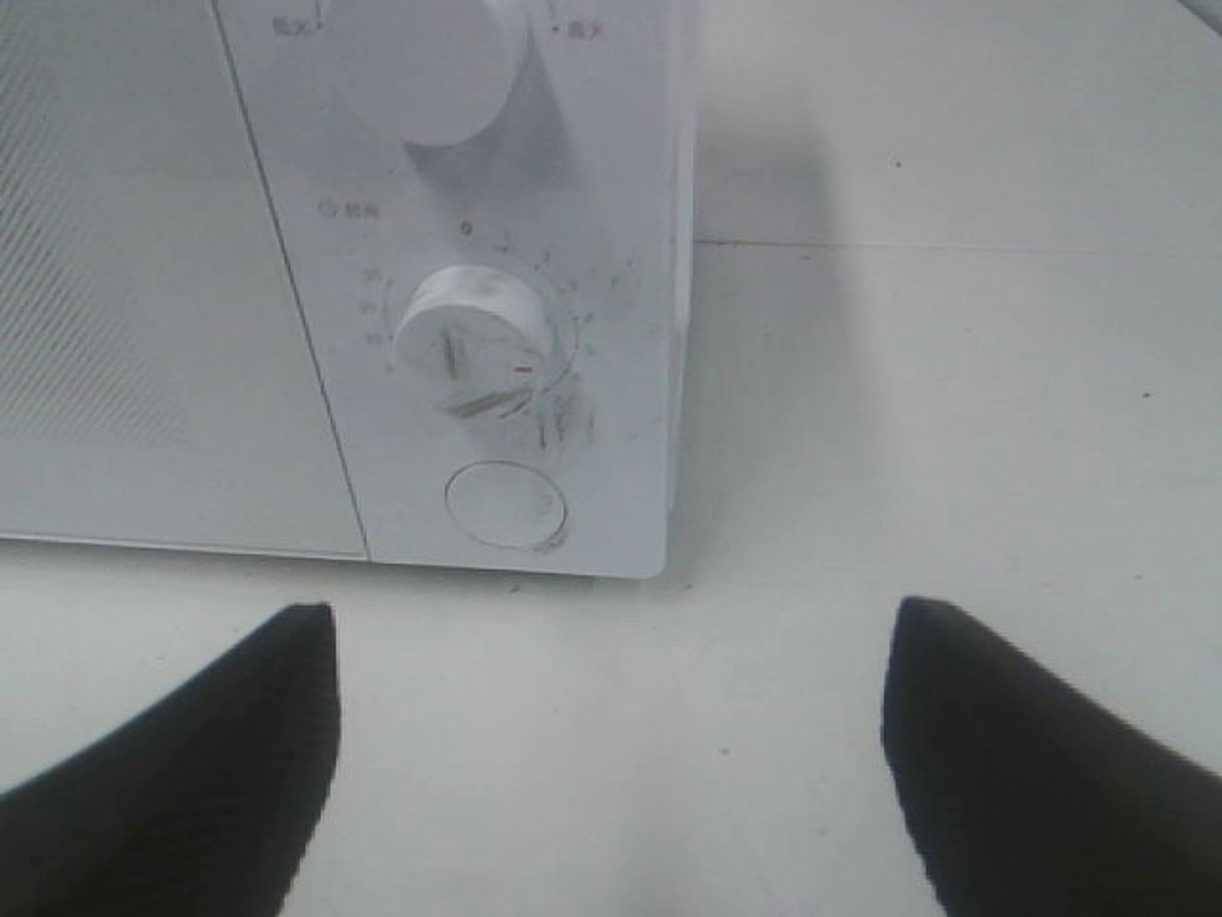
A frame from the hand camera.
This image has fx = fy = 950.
The round button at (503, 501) narrower than 80 millimeters? (Y/N) Y
Which direction in the image, down or up, should the timer knob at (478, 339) be moved toward the round button? Down
Would the timer knob be narrow enough for fingers opened to 70 millimeters? (Y/N) Y
